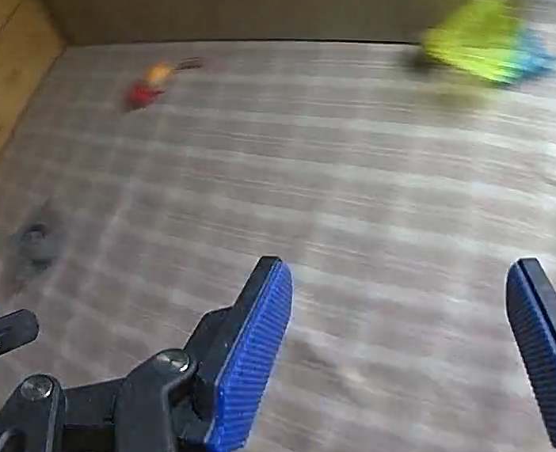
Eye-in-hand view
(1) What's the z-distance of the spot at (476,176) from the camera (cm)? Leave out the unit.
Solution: 30.5
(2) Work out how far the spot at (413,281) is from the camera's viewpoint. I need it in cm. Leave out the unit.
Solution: 29.4
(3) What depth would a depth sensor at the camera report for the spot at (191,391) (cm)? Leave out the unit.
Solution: 8.2
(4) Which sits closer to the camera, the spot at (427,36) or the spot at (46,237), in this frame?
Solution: spot at (427,36)
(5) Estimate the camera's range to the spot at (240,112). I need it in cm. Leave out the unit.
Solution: 41.6
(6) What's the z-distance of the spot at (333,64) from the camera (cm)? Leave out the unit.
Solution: 39.8
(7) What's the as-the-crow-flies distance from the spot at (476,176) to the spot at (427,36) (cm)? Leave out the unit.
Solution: 13.6
